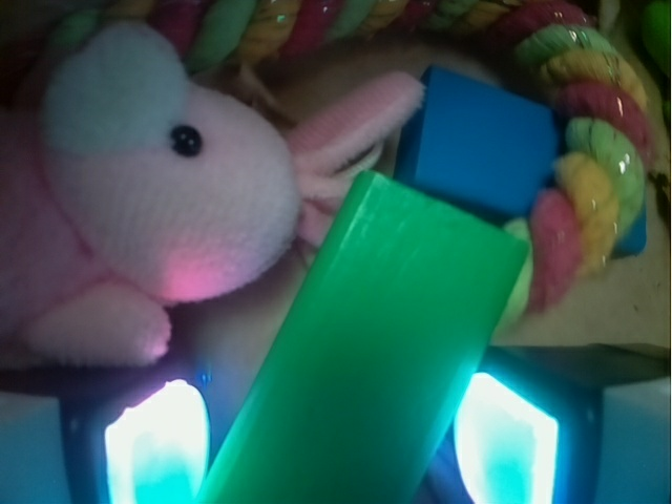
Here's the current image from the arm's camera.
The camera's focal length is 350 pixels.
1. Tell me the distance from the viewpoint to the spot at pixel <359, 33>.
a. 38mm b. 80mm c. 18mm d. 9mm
b
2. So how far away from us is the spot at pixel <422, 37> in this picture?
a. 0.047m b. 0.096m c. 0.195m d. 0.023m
b
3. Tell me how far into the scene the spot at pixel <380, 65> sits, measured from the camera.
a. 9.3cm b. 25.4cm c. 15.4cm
a
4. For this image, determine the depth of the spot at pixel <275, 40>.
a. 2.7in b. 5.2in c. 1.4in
a
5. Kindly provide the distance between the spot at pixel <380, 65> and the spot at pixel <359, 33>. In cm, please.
1.5cm.
